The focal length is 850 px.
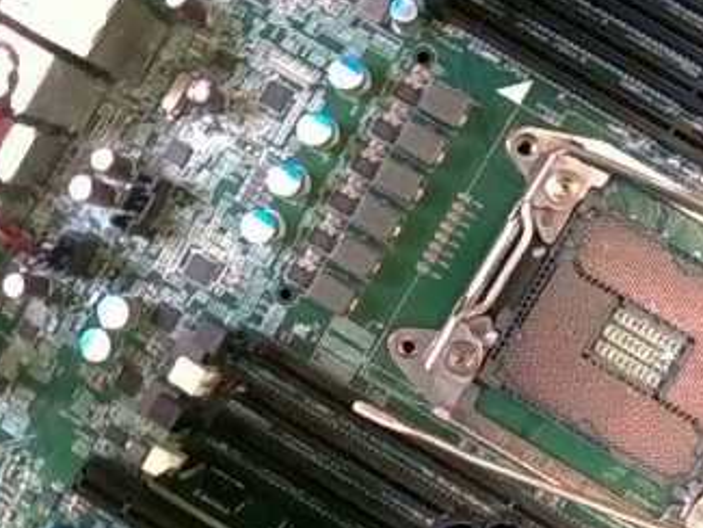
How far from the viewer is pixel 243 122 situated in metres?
0.213

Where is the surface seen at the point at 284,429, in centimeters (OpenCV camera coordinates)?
(-1.6, 4.0, 20.5)

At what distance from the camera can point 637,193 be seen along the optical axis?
0.198 meters

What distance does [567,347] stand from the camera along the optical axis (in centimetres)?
19.8

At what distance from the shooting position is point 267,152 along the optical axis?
0.695 ft

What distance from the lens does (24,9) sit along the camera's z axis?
0.623 ft

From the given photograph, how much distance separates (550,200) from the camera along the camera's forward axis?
0.195 m

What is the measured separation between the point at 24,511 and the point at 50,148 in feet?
0.302

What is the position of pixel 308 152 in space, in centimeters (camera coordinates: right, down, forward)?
(-1.0, -2.7, 21.0)

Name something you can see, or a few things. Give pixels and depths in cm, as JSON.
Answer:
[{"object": "bare processor socket", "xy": [634, 345], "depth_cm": 19.7}]

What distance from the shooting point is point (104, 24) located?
189 mm

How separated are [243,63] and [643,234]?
105mm

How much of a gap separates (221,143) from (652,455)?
0.128m

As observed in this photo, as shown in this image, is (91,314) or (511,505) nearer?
(511,505)

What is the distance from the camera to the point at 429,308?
205 millimetres

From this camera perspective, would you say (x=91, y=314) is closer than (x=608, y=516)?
No

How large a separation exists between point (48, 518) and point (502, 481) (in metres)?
0.115
